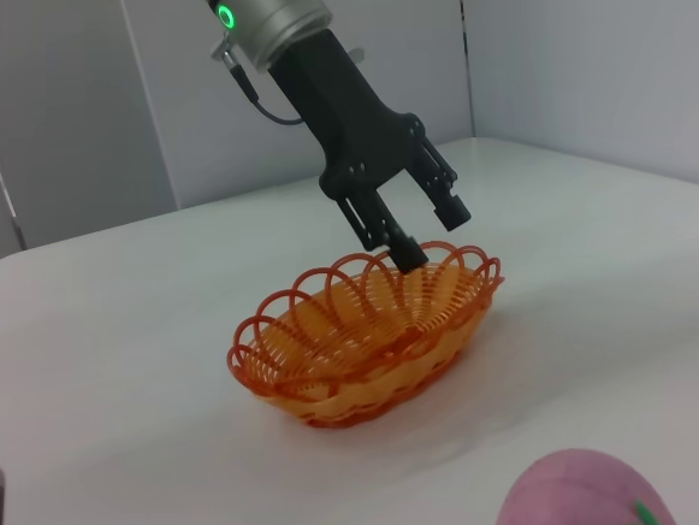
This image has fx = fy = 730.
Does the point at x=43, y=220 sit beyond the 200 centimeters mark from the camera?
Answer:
No
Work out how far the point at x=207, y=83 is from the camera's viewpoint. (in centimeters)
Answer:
~80.9 centimeters
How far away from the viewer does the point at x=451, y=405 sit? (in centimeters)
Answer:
~35.2 centimeters
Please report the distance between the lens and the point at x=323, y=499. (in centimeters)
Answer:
~30.3 centimeters
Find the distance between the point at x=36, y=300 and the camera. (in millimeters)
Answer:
~608 millimeters
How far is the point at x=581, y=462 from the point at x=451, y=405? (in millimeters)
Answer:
~113 millimeters
